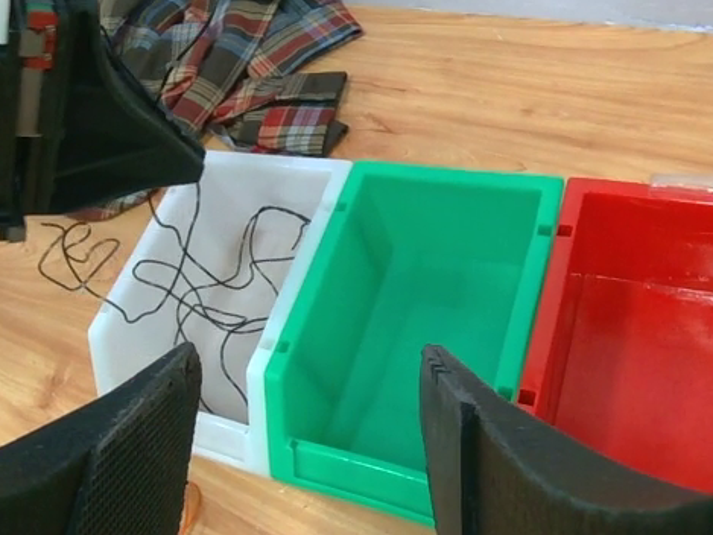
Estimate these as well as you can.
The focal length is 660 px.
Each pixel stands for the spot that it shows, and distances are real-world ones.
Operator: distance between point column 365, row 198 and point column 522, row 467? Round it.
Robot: 0.31 m
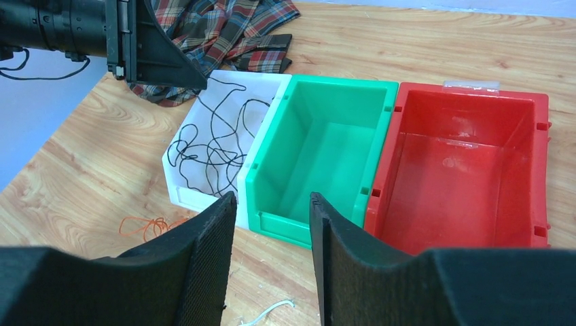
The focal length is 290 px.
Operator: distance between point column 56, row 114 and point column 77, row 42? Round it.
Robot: 0.46 m
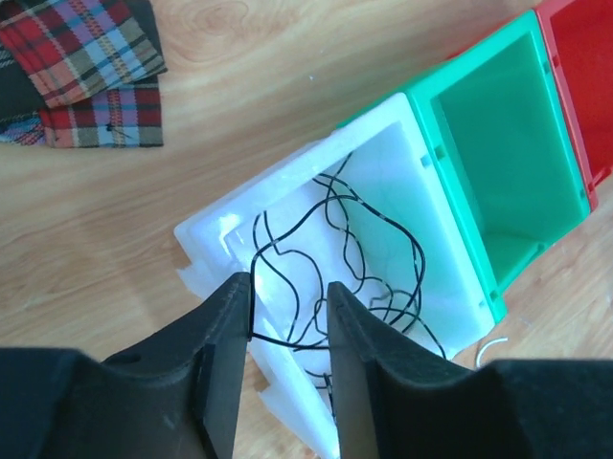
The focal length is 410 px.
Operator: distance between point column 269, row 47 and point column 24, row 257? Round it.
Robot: 0.17 m
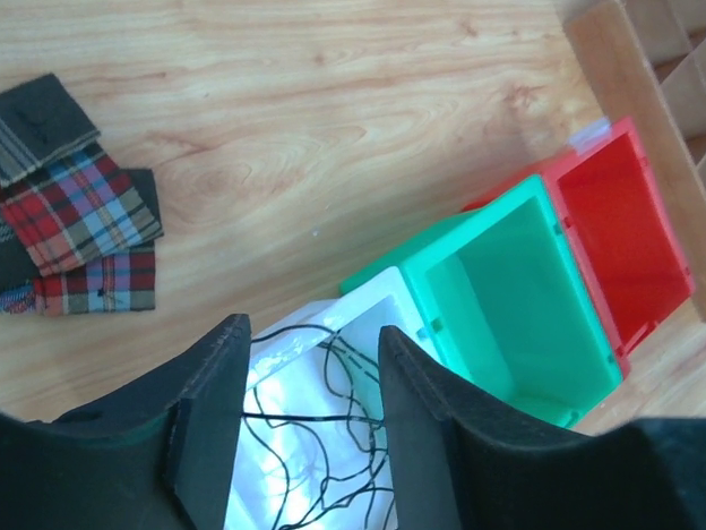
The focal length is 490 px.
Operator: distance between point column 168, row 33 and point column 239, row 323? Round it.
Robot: 0.20 m
